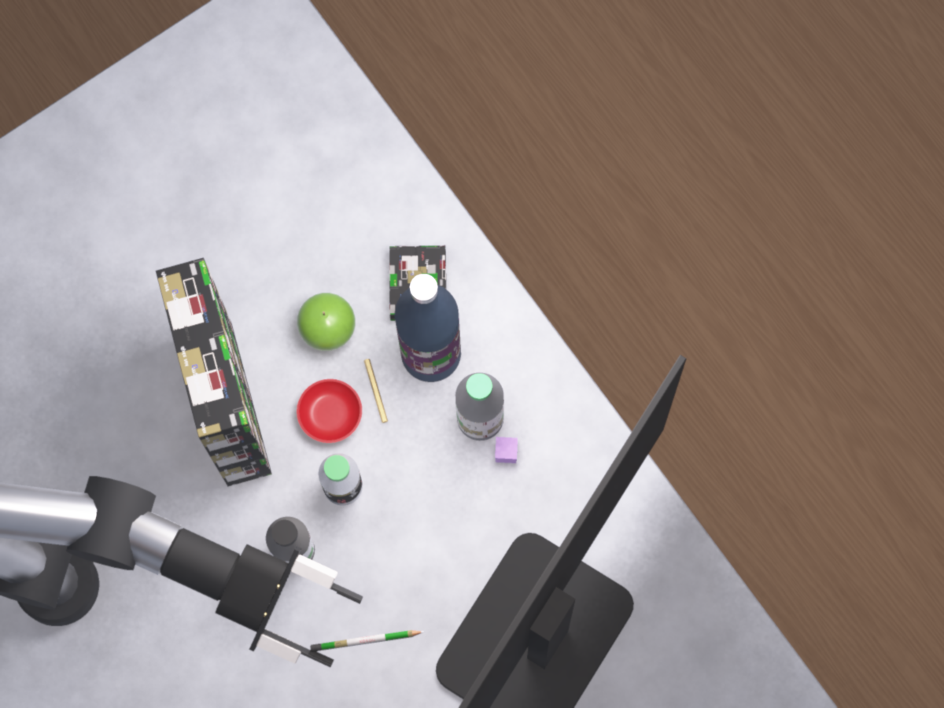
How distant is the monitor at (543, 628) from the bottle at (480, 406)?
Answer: Roughly 0.32 m
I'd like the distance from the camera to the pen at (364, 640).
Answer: Roughly 2.49 m
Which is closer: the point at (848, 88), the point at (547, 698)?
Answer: The point at (547, 698)
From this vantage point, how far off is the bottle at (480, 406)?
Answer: Roughly 2.74 m
